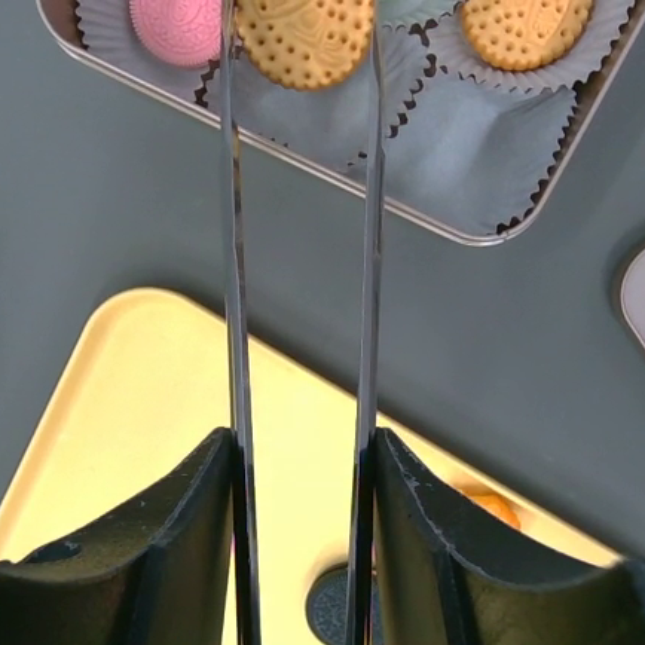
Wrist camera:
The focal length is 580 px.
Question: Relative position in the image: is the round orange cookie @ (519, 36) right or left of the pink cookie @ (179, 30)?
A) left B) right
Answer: B

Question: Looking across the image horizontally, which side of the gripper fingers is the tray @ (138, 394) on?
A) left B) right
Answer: A

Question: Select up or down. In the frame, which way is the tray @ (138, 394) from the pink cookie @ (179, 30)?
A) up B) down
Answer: B

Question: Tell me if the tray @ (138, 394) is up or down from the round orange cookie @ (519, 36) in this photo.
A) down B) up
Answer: A

